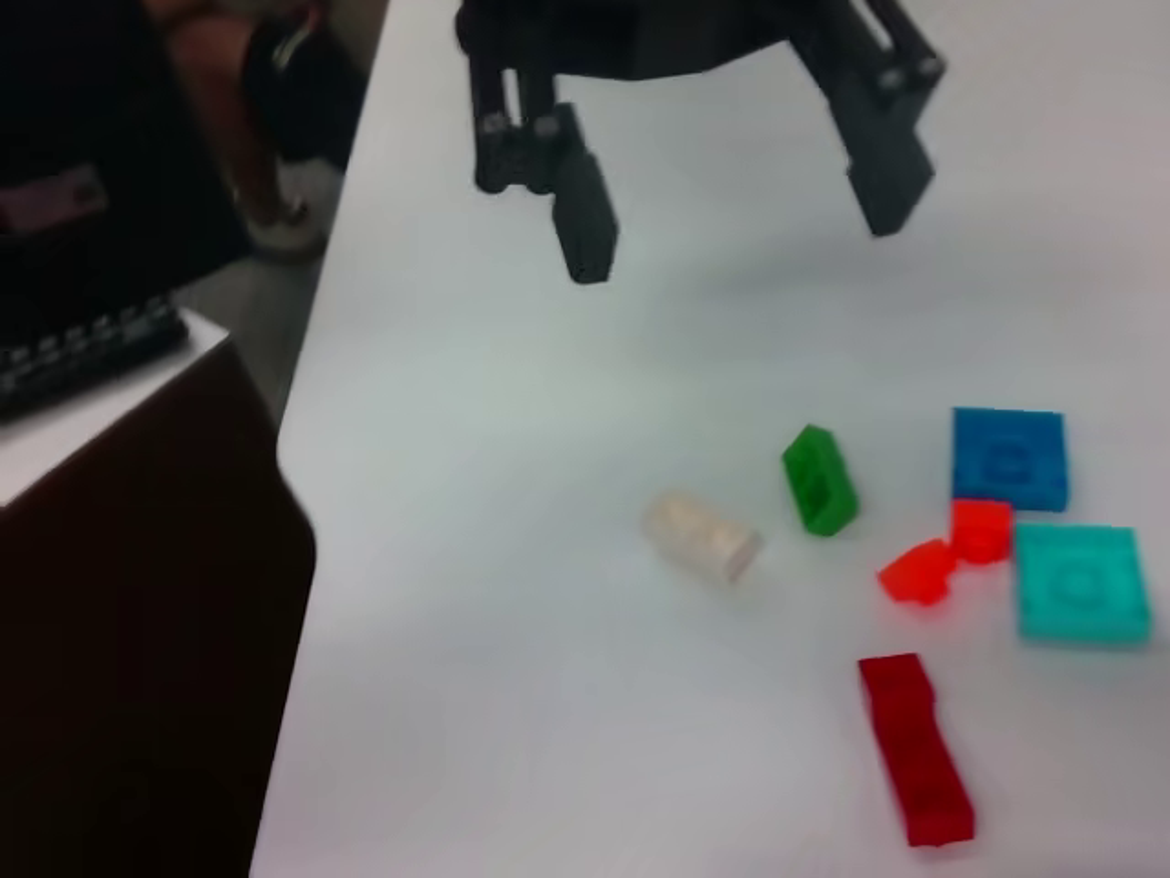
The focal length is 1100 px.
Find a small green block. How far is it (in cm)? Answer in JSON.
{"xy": [814, 465], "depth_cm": 33.7}
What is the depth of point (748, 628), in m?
0.32
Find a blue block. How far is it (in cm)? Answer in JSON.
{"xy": [1010, 452], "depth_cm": 33.2}
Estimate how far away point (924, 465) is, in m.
0.35
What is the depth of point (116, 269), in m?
0.67
